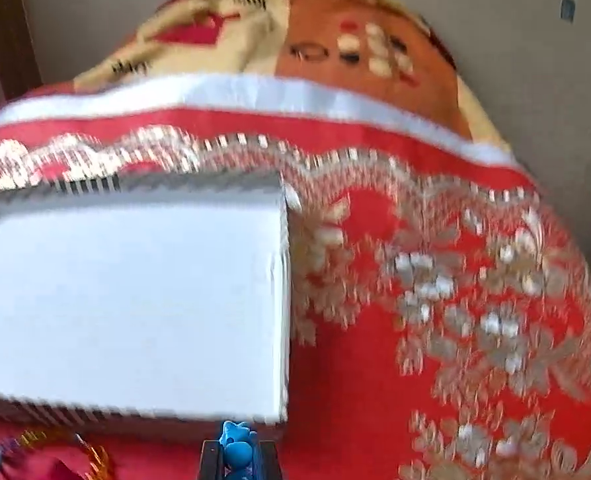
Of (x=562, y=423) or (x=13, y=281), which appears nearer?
(x=562, y=423)

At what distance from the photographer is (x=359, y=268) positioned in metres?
0.32

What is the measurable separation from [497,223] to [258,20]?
408mm

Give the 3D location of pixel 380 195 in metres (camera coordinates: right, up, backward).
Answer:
(0.079, 0.044, -0.378)

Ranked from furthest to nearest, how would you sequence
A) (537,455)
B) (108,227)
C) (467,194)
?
(467,194)
(108,227)
(537,455)

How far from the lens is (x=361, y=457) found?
20.0cm

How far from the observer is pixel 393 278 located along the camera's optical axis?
0.31 metres

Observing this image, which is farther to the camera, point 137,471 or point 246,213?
point 246,213

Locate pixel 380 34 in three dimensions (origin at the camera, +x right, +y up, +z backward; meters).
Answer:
(0.130, 0.304, -0.532)

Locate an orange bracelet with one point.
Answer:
[94, 458]

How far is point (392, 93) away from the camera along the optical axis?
0.45 metres

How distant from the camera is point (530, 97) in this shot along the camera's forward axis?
2.163 ft

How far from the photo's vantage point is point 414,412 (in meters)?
0.23

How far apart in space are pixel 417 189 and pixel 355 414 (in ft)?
0.78

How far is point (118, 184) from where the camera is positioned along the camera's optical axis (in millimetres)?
339

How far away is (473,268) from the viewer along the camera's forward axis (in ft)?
1.10

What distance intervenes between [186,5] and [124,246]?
472mm

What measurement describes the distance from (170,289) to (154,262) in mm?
33
